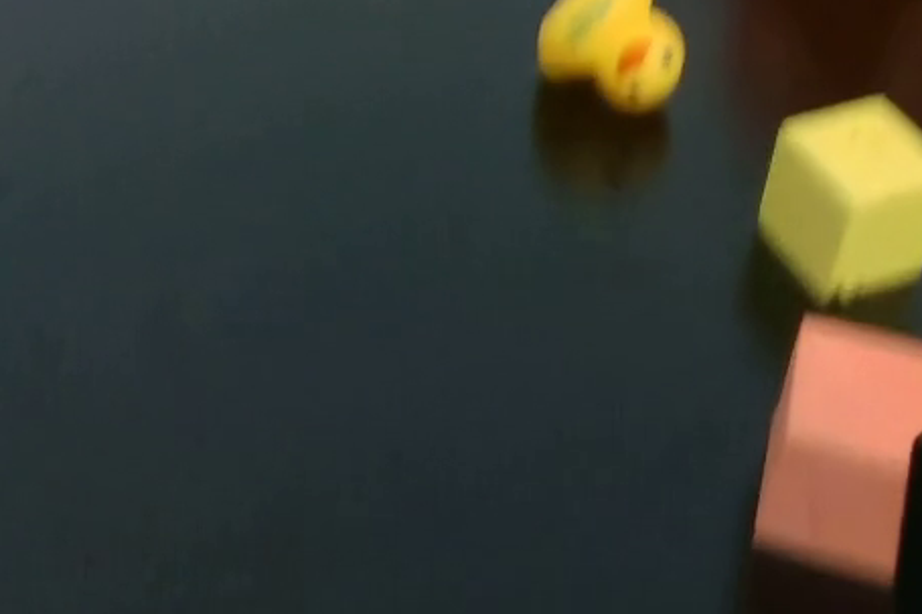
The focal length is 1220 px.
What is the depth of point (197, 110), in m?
0.400
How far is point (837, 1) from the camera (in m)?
0.482
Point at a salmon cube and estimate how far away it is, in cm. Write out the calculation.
Position in the image: (854, 454)
Endpoints: (819, 570), (890, 333)
Apparent size = sqrt((890 - 819)^2 + (570 - 333)^2) = 247 px
Real size: about 5.8 cm
Distance = focal length * real size / apparent size = 1220 * 5.8 / 247 = 28.6 cm
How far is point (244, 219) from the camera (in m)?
0.362
